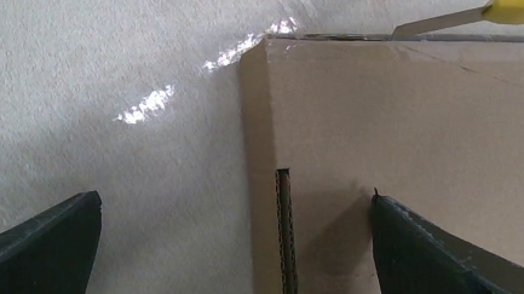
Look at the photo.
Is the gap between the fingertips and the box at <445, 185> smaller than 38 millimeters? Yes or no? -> no
